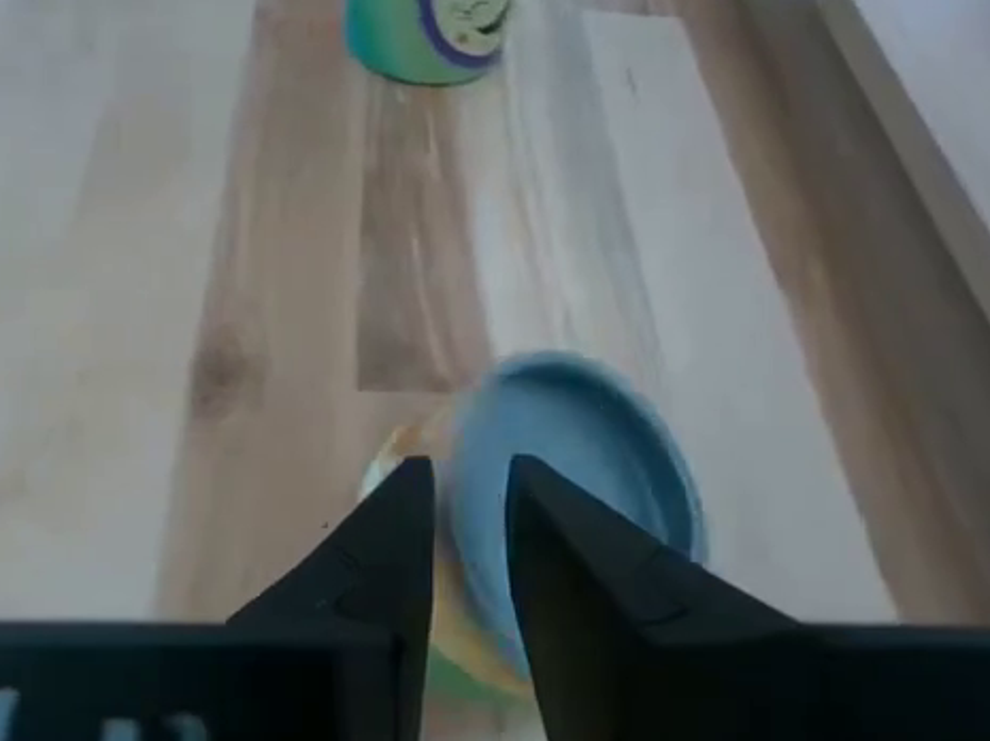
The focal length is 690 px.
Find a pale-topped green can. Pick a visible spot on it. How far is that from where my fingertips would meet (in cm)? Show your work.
Where the fingertips would meet: pixel (475, 486), depth ~ 10.9 cm
Pale-topped green can: pixel (426, 26), depth ~ 23.0 cm
Forward = object depth - fingertip depth = 23.0 - 10.9 = 12.1 cm
Right of the fingertips ~ -0.4 cm
Down from the fingertips ~ -13.4 cm
Straight-line distance = sqrt(forward**2 + right**2 + down**2) = sqrt(12.1**2 + (-0.4)**2 + (-13.4)**2) = 18.1 cm
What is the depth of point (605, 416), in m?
0.133
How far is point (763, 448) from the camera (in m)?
0.182
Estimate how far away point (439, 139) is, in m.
0.234
